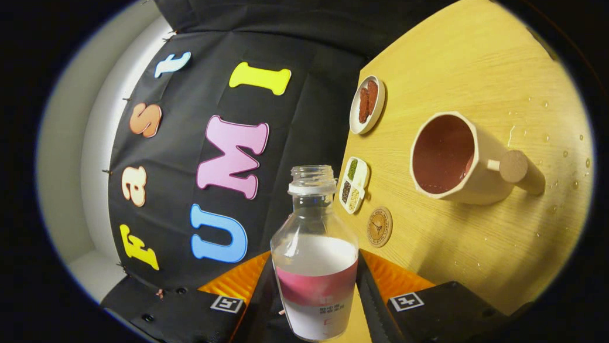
| depth reading for the round plate at (367, 104) | 56.8 cm. |
| far object the small round wooden coaster at (378, 226) vs the spot at pixel (229, 245) | The spot at pixel (229, 245). |
| the spot at pixel (330, 285) camera range | 10.0 cm. |
| measured depth of the spot at pixel (383, 46) | 70.8 cm. |
| the spot at pixel (374, 53) depth value | 77.6 cm. |
| distance from camera to the spot at pixel (449, 83) | 24.1 cm. |
| straight-line distance the small round wooden coaster at (378, 226) to the spot at pixel (383, 46) | 95.7 cm. |
| depth reading for the spot at pixel (262, 121) | 77.3 cm. |
